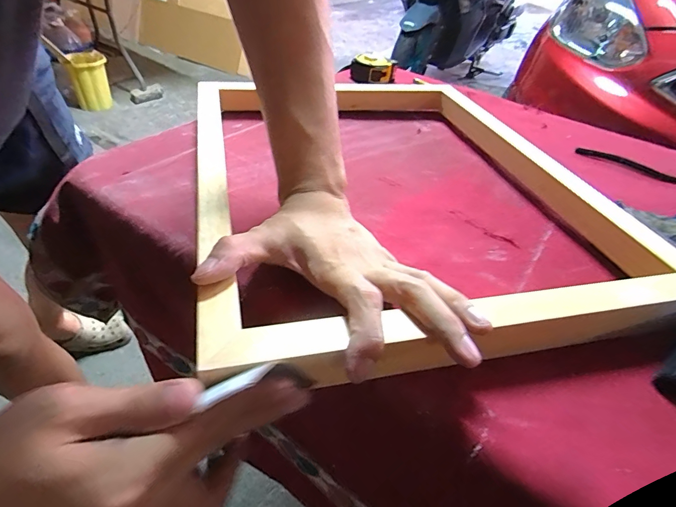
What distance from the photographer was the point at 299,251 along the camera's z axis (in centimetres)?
25.9

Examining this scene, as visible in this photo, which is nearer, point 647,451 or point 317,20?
point 647,451

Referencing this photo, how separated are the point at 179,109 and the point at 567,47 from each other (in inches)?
78.98

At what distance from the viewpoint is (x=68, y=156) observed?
0.501 metres

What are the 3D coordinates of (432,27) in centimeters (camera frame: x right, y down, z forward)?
(54.0, -130.3, 227.3)

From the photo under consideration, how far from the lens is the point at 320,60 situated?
0.964 ft

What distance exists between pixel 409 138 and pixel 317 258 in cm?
32.6

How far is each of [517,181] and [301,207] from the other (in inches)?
11.13

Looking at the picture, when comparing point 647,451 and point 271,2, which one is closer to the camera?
point 647,451

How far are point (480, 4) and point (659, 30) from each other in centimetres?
145.2

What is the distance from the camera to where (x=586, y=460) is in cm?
21.1

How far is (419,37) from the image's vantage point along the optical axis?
2301 mm

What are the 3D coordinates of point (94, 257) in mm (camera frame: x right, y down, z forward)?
(-254, 4, 397)

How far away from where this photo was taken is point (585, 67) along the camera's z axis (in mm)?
1178

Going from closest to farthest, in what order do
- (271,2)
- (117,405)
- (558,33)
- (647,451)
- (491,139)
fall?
(117,405) → (647,451) → (271,2) → (491,139) → (558,33)

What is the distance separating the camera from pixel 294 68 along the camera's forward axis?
0.285 metres

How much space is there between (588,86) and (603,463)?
1275mm

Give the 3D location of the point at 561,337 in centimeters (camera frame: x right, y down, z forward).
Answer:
(14.6, 5.5, 26.2)

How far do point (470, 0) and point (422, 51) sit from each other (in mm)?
378

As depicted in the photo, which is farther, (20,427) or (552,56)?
(552,56)

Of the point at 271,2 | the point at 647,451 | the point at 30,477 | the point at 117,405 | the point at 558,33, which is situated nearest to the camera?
the point at 30,477

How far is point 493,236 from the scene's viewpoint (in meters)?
0.368

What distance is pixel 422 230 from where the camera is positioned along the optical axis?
1.187ft
